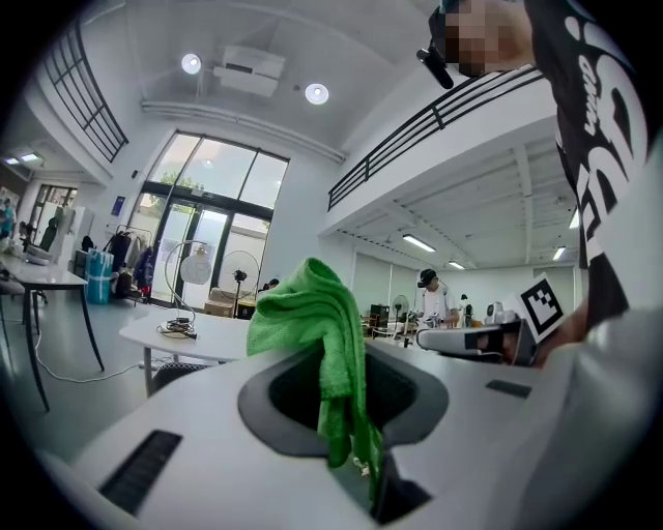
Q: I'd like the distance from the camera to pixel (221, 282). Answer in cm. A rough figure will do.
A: 315 cm.
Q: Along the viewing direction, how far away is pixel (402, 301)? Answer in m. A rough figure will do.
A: 5.39 m.
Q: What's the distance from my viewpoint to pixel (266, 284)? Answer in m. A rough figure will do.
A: 2.88 m.
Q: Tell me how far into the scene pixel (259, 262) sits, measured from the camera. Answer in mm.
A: 3666 mm.
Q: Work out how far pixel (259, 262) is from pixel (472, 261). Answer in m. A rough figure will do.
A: 7.03 m.
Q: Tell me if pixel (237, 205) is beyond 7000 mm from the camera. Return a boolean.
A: False
